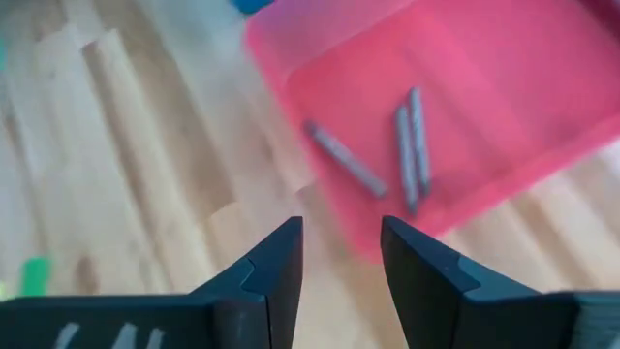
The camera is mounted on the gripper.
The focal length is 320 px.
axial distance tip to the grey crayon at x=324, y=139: 6.2 in.
